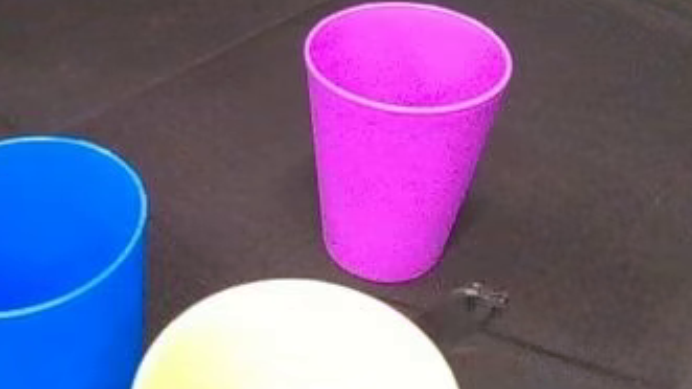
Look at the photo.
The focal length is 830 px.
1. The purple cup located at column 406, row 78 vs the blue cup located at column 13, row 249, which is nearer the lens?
blue cup
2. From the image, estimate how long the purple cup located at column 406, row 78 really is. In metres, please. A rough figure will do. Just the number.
0.10
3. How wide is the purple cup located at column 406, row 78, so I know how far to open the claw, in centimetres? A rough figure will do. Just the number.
5
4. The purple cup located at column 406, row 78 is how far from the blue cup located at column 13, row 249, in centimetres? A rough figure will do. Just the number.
15
